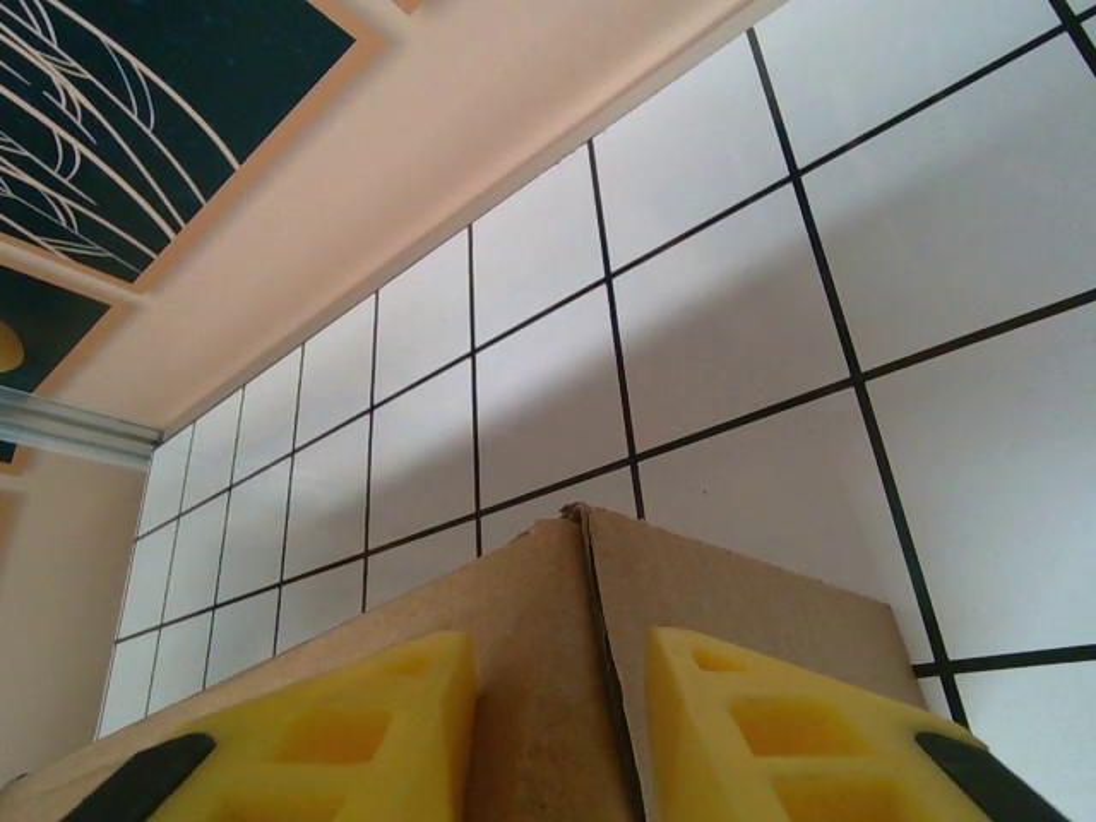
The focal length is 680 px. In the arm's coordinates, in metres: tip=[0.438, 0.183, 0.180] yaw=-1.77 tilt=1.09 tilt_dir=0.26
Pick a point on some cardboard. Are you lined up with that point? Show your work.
Cardboard: pixel (557, 632)
Spot straight below the gripper: (562, 667)
Gap right in the image: about 0.001 m
Gap up in the image: about 0.004 m
Image right, in the arm's axes = (cos(yaw), sin(yaw)) = (cos(-1.77), sin(-1.77)) = (-0.198, -0.980)
Image up, in the arm's axes = (-sin(yaw), cos(yaw)) = (0.980, -0.198)
Move = gap right * image right + gap up * image up = 0.001 * (-0.198, -0.980) + 0.004 * (0.980, -0.198) = (0.004, -0.002) m
New position = tip + move = (0.438, 0.183) + (0.004, -0.002) = (0.442, 0.181) m
Length of the move = sqrt(0.004^2 + (-0.002)^2) = 0.004 m
Lined up (within 0.02 m)? 0.004 < 0.02, so yes
